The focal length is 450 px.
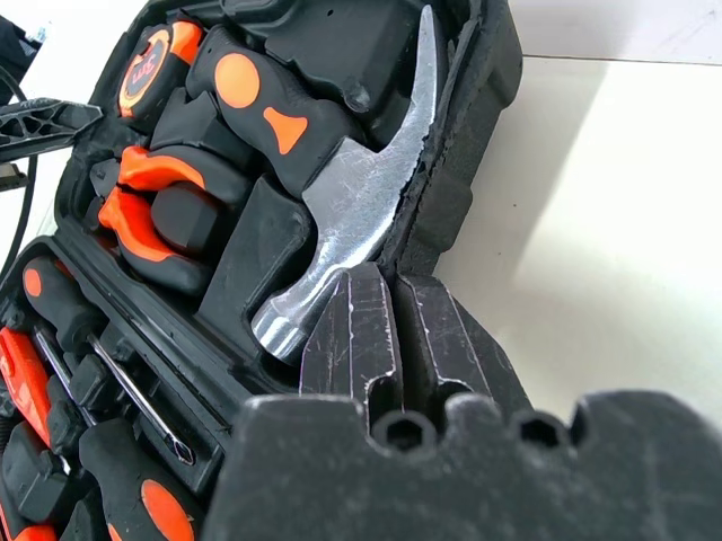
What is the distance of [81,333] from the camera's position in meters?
0.196

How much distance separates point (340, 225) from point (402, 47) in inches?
2.39

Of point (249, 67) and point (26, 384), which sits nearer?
point (249, 67)

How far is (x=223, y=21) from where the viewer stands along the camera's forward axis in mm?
202

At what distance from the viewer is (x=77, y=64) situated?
42.9 centimetres

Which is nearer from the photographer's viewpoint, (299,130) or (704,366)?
(704,366)

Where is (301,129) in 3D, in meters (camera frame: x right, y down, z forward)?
(-0.018, -0.046, 0.147)

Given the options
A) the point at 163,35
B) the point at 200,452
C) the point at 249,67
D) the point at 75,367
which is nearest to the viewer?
the point at 200,452

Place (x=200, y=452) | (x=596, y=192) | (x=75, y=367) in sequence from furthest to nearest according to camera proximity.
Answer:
(x=75, y=367) > (x=200, y=452) > (x=596, y=192)

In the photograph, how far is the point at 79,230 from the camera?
0.714 ft

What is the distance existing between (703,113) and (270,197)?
4.92 inches

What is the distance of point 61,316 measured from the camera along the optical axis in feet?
0.661

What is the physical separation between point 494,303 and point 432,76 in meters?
0.062

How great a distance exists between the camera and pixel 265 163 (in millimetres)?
171

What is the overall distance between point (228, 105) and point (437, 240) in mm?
106

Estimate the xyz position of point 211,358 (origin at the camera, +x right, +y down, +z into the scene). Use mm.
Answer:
(-41, 26, 125)

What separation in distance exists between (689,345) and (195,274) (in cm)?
14.8

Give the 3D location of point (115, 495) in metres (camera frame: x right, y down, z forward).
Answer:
(-0.082, 0.078, 0.150)

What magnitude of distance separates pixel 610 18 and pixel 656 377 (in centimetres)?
10.7

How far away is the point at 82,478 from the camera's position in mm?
173

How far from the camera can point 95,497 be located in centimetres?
16.2

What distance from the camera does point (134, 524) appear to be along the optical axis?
0.138 metres
